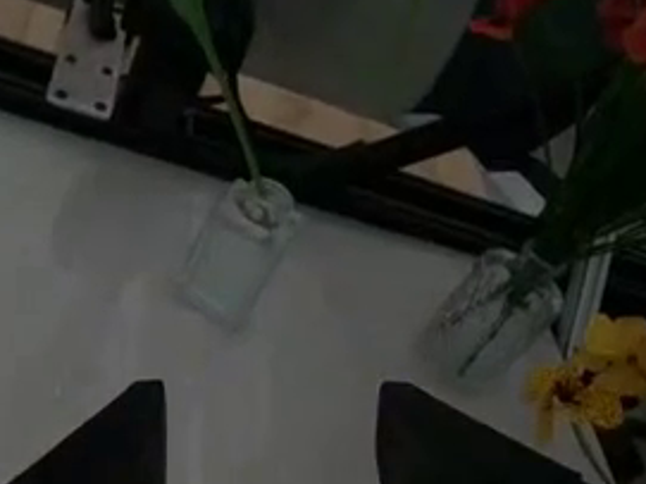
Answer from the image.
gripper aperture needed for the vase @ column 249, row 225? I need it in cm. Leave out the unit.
5.0
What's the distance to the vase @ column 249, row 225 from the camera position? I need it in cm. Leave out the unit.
47.9
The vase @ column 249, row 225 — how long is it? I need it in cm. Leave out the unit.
9.8
